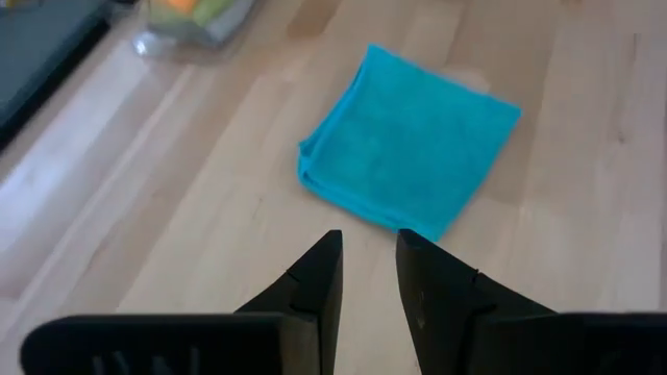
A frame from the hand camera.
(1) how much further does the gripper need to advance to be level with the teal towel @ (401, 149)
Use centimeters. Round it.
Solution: 20 centimeters.
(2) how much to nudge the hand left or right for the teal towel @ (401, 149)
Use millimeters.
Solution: 47 millimeters to the right.
